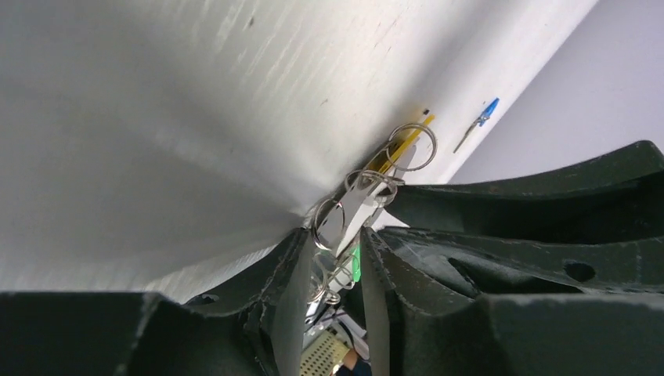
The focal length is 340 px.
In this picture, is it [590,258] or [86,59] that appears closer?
[86,59]

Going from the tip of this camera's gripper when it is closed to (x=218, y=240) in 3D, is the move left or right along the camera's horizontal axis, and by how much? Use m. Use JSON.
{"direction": "left", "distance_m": 0.033}

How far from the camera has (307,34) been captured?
7.3 centimetres

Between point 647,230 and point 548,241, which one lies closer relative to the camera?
point 647,230

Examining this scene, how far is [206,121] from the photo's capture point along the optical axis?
2.57 inches

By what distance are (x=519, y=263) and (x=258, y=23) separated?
0.133 metres

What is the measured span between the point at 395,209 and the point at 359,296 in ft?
1.323

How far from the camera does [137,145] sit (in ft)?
0.183

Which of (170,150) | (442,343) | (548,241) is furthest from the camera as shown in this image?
(548,241)

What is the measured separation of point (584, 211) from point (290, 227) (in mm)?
138

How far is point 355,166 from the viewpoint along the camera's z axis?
6.19 inches

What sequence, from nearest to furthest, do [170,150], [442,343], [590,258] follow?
1. [442,343]
2. [170,150]
3. [590,258]

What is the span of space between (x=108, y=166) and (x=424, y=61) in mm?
128

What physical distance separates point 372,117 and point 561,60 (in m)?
0.769

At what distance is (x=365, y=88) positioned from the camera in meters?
0.113

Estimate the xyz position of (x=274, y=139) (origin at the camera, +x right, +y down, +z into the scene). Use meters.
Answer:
(-0.016, -0.013, 0.088)

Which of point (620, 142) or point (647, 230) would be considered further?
point (620, 142)

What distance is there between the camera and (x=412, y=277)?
0.289ft

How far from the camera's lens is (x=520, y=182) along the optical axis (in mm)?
168

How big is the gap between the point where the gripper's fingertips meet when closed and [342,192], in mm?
25

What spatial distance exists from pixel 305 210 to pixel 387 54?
0.068 m

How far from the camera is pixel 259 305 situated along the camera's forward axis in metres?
0.067

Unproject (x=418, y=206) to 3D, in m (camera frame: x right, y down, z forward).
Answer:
(0.042, 0.008, 0.174)

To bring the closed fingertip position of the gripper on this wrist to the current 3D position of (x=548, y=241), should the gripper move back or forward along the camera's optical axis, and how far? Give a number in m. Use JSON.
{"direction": "forward", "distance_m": 0.021}

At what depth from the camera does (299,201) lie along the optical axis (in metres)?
0.130

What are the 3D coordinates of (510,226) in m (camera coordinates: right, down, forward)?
(0.088, 0.018, 0.172)

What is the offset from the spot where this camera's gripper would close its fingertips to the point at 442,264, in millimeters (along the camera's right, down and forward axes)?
(50, 15, 7)
